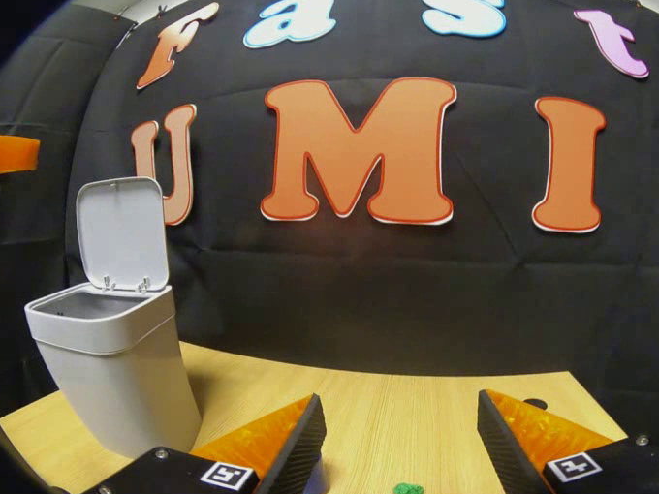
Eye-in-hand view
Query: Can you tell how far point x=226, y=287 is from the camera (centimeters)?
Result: 65
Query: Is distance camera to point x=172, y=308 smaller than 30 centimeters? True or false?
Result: False.
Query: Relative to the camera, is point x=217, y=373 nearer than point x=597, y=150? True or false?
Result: False.
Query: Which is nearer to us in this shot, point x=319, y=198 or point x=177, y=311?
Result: point x=319, y=198
